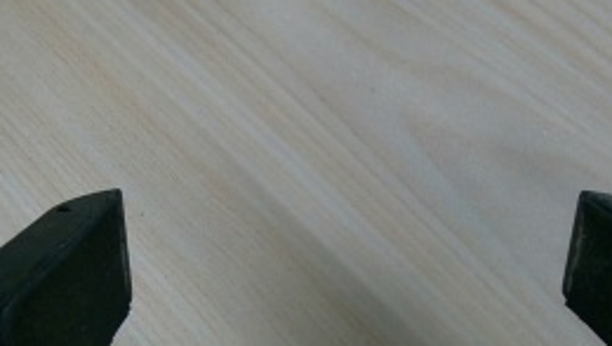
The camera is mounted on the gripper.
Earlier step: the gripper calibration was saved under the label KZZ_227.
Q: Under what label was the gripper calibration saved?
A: KZZ_227
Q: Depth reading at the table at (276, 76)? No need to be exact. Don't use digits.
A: Seventeen centimetres
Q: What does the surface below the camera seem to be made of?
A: It seems to be made of wood or a wood-grain laminate.
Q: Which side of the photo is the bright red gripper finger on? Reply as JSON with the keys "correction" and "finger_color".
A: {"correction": "There is no bright red finger; dark fingers are seen at both the left and right edges.", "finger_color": "black"}
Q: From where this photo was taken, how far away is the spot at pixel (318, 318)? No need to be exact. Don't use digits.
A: Fourteen centimetres
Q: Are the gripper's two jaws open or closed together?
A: The two jaws are open, with a wide gap between them.
